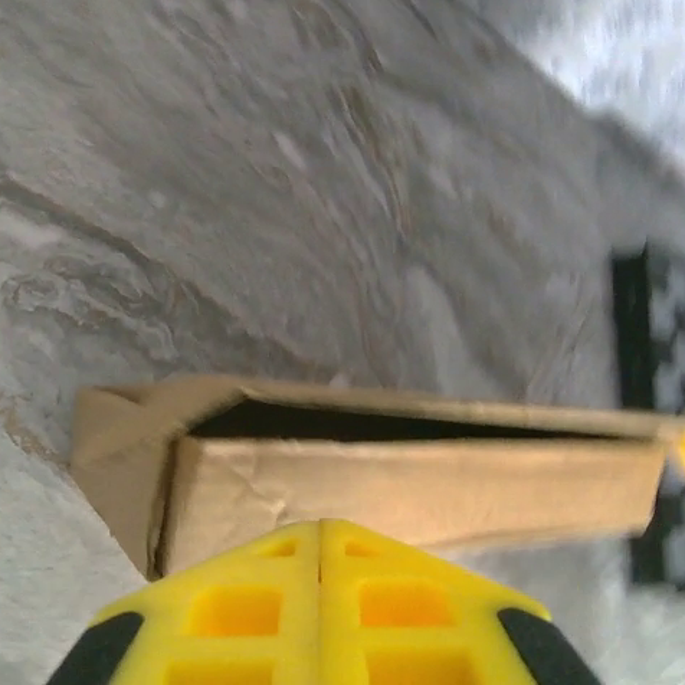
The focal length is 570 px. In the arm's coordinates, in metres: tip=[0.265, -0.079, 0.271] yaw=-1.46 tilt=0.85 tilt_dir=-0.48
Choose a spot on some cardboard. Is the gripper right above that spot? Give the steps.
Cardboard: pixel (193, 465)
Spot straight below the gripper: (133, 511)
Gap right in the image ≈ 0.011 m
Gap up in the image ≈ 0.015 m
Image right, in the arm's axes = (cos(yaw), sin(yaw)) = (cos(-1.46), sin(-1.46)) = (0.111, -0.994)
Image up, in the arm's axes = (-sin(yaw), cos(yaw)) = (0.994, 0.111)
Move = gap right × image right + gap up × image up = 0.011 × (0.111, -0.994) + 0.015 × (0.994, 0.111) = (0.016, -0.009) m
Goal = tip + move = (0.265, -0.079) + (0.016, -0.009) = (0.281, -0.088) m
Distance to move = √(0.016² + (-0.009)²) = 0.018 m
Lined up (within 0.02 m)? 0.018 < 0.02, so yes
